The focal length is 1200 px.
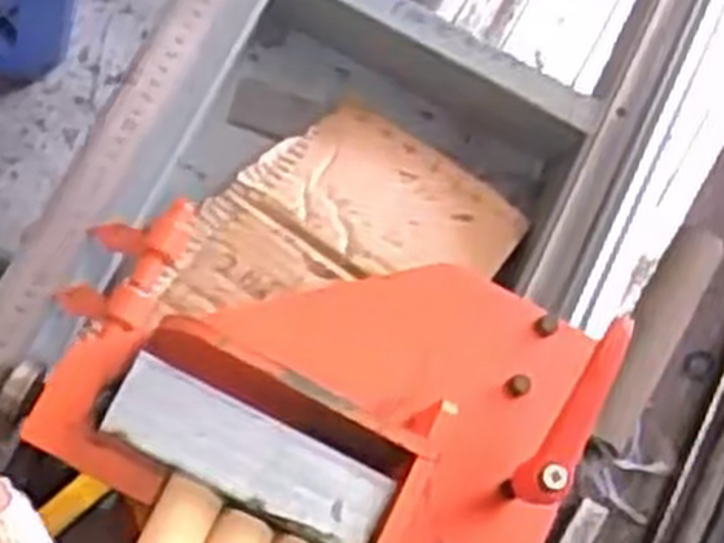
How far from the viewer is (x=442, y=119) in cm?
76.9

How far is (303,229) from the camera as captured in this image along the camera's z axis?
2.217ft

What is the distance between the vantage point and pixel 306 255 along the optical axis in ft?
2.189

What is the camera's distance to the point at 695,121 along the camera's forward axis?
1.491 metres

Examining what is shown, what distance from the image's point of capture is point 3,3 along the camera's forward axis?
1.323m

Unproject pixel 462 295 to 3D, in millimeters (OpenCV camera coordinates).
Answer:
(49, 12, 607)

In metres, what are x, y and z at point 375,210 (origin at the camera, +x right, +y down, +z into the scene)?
(0.007, -0.035, 0.701)

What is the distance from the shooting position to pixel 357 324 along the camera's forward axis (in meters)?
0.602

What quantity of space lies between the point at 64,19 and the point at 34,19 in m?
0.051

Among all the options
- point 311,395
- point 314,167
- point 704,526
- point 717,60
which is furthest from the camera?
point 717,60

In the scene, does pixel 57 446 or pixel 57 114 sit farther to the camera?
pixel 57 114

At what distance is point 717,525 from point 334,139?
769 millimetres

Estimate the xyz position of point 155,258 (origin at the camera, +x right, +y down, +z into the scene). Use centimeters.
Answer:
(-10.3, -0.7, 59.2)

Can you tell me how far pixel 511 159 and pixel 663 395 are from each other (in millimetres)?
685

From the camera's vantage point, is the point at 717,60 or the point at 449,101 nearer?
the point at 449,101

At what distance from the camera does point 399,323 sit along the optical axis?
1.977 feet

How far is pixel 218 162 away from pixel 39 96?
660 mm

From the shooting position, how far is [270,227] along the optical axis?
0.674 m

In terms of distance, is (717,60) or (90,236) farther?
(717,60)

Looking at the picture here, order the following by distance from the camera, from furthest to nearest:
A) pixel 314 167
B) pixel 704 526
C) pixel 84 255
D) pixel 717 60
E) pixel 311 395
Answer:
pixel 717 60 > pixel 704 526 > pixel 314 167 > pixel 84 255 > pixel 311 395

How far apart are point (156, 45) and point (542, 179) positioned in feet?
0.829

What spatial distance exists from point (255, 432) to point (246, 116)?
0.869ft

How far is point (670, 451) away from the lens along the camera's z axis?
1.348 m
